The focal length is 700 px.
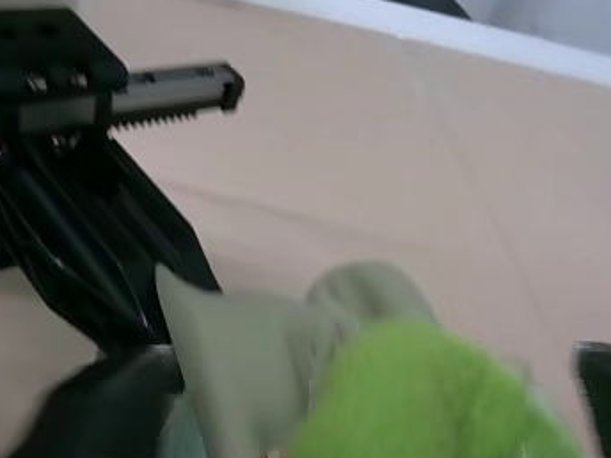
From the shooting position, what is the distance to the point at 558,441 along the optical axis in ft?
0.300

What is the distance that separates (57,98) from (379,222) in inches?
11.85

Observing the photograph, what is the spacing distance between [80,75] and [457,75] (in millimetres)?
556

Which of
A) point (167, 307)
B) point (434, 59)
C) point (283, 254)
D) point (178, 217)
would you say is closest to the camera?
point (167, 307)

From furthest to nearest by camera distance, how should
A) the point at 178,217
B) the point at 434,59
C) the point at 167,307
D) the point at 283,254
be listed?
the point at 434,59 → the point at 283,254 → the point at 178,217 → the point at 167,307

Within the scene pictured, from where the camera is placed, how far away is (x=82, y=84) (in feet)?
0.554

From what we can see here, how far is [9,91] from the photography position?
0.156m

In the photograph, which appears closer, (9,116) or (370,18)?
(9,116)

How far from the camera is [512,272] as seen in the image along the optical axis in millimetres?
442

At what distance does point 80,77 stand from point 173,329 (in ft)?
0.234

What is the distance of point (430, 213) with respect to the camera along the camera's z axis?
0.471 m

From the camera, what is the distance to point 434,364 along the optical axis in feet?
0.306

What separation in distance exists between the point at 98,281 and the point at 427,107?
489 mm

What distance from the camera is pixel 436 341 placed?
0.323ft

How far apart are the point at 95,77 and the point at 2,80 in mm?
22

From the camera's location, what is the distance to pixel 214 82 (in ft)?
0.664

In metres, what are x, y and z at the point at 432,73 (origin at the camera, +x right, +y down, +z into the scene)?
(0.117, -0.142, 0.664)

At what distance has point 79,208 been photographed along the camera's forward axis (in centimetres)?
15.6

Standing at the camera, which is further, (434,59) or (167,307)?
(434,59)

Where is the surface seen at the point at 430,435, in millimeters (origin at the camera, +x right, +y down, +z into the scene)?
(15, 25, 82)

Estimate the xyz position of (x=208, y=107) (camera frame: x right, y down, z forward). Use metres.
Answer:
(-0.028, -0.035, 0.208)

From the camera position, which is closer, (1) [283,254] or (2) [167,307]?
(2) [167,307]

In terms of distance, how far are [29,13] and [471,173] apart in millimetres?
404
